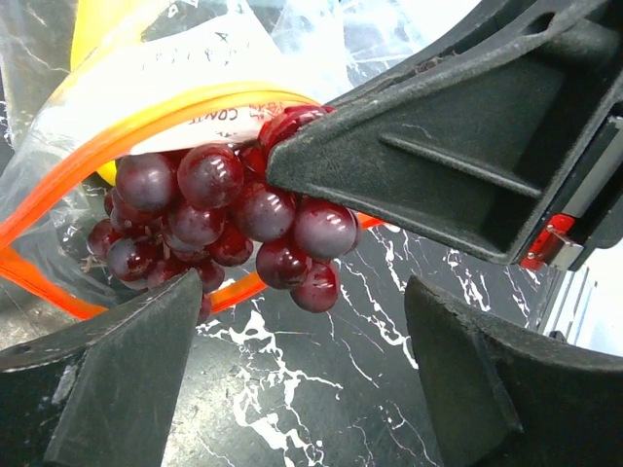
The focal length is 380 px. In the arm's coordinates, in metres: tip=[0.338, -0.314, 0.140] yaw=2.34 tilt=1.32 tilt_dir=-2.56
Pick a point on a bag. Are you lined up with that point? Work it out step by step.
Bag: at (169, 75)
Going straight down, the gripper lands at: (299, 284)
Error right in the image ≈ -0.064 m
Error up in the image ≈ 0.056 m
Image right, in the arm's axes = (cos(yaw), sin(yaw)) = (cos(2.34), sin(2.34)) = (-0.696, 0.718)
Image up, in the arm's axes = (-sin(yaw), cos(yaw)) = (-0.718, -0.696)
Move = error right × image right + error up × image up = -0.064 × (-0.696, 0.718) + 0.056 × (-0.718, -0.696) = (0.004, -0.085) m
Goal = tip + move = (0.338, -0.314) + (0.004, -0.085) = (0.342, -0.399) m
Length of the move = √(0.004² + (-0.085)²) = 0.085 m
Lined up (within 0.02 m)? 0.085 ≥ 0.02, so no
